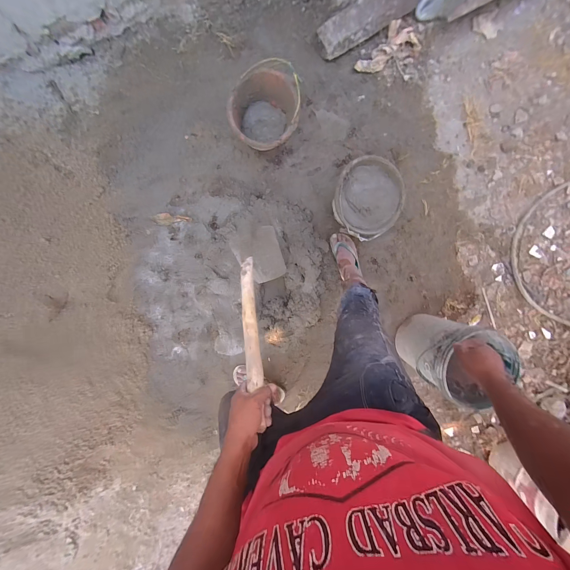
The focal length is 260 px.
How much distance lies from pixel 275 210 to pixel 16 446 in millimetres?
1415

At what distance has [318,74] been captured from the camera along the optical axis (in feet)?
3.920

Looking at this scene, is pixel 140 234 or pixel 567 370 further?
pixel 567 370

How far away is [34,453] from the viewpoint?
1.076m

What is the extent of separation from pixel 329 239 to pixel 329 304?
0.309 m

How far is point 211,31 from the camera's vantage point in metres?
1.161

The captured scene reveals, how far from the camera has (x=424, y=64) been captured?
1201 millimetres

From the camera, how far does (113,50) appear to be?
3.671 ft

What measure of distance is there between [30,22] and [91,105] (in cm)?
26.3

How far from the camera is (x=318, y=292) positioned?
1.211 metres

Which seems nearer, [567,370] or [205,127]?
[205,127]

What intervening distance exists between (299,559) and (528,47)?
1.994 m

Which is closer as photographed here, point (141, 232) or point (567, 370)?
point (141, 232)

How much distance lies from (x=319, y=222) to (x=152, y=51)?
3.382 feet

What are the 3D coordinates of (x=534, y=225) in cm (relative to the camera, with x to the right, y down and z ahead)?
(122.1, -29.2, 129.0)

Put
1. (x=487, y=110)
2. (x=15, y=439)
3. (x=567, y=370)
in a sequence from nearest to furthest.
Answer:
(x=15, y=439)
(x=487, y=110)
(x=567, y=370)

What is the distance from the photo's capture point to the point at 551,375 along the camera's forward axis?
53.55 inches

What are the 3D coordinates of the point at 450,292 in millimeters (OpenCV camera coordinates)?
(822, 37, 1310)

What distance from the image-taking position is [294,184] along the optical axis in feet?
4.078

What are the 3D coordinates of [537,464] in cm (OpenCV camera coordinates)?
(35.0, 24.9, 36.6)

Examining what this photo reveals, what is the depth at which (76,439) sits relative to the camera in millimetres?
1144

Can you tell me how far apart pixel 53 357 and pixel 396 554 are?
1.343 metres

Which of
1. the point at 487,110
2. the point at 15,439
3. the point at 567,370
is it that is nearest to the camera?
the point at 15,439
